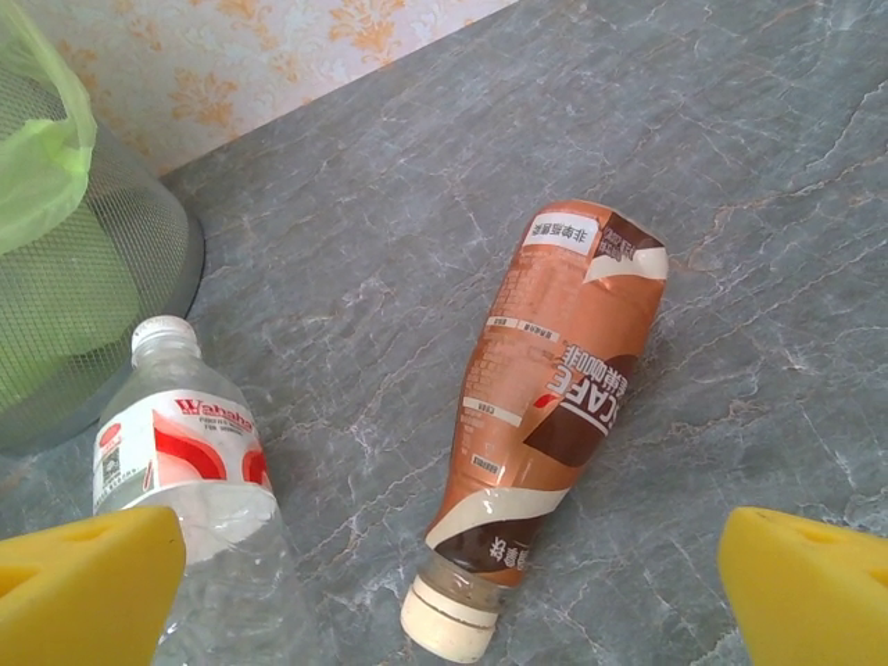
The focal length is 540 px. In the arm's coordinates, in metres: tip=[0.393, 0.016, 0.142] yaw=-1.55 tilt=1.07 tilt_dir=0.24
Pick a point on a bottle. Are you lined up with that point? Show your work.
Bottle: pixel (572, 315)
Spot straight below the gripper: (582, 606)
Error right in the image: about 0.018 m
Error up in the image: about 0.084 m
Image right, in the arm's axes = (cos(yaw), sin(yaw)) = (cos(-1.55), sin(-1.55)) = (0.021, -1.000)
Image up, in the arm's axes = (-sin(yaw), cos(yaw)) = (1.000, 0.021)
Move = error right * image right + error up * image up = 0.018 * (0.021, -1.000) + 0.084 * (1.000, 0.021) = (0.084, -0.016) m
Goal = tip + move = (0.393, 0.016) + (0.084, -0.016) = (0.477, 0.000) m
Distance to move = sqrt(0.084^2 + (-0.016)^2) = 0.086 m
Lined up (within 0.02 m)? 0.086 >= 0.02, so no
